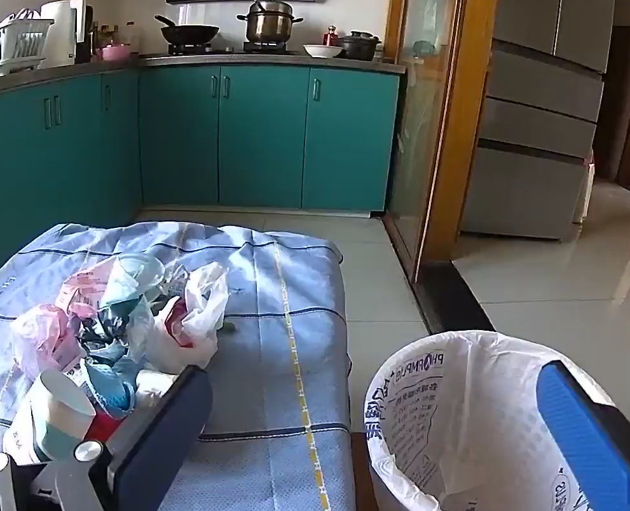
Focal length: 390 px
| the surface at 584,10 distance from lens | 1.30m. |
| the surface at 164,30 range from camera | 1.69m. |
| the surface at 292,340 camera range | 0.41m. |
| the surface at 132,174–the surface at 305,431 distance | 1.79m. |
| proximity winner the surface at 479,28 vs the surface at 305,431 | The surface at 305,431. |
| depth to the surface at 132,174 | 1.76m. |
